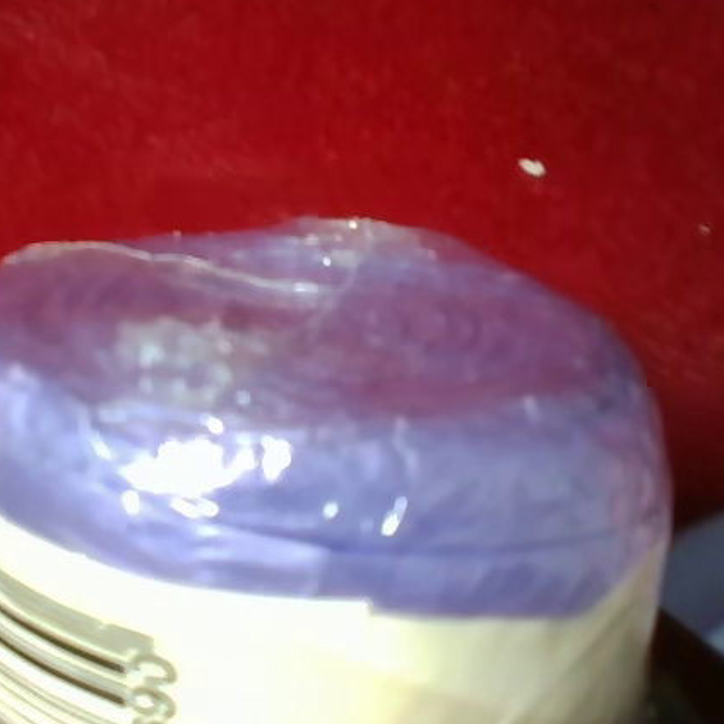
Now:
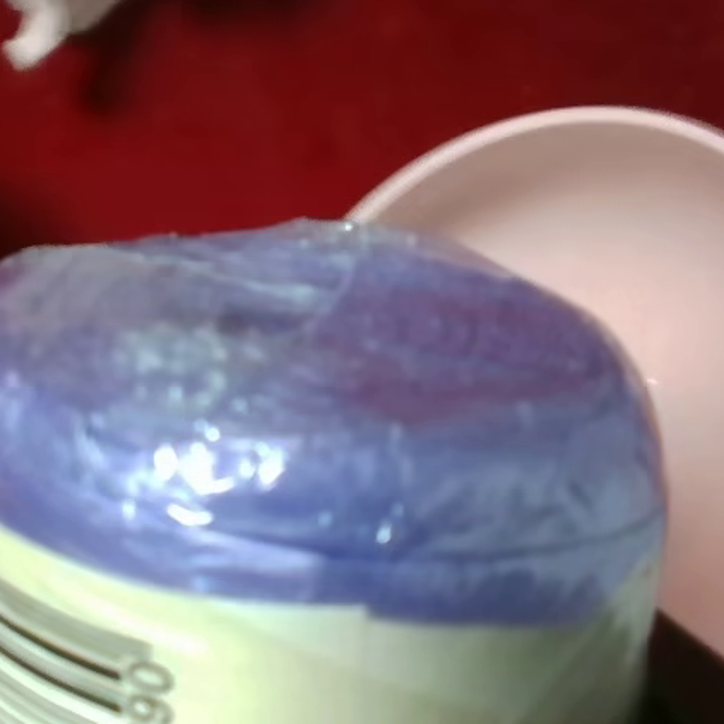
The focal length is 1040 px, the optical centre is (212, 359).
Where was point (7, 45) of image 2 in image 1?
out of view
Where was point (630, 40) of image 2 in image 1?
out of view
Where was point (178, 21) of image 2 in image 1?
out of view
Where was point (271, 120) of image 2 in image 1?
out of view
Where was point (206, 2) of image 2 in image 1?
out of view
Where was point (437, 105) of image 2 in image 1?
out of view
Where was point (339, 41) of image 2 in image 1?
out of view
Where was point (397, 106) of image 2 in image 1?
out of view
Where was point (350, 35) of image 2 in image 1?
out of view
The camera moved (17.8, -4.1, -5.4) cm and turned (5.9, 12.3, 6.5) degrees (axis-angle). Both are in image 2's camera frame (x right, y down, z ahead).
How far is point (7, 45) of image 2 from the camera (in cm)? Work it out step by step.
Match in image 1: out of view, so can't triangulate
Depth by eye ≈ 28.5 cm
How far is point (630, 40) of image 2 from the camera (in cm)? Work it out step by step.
Match in image 1: out of view, so can't triangulate
Depth by eye ≈ 30.5 cm
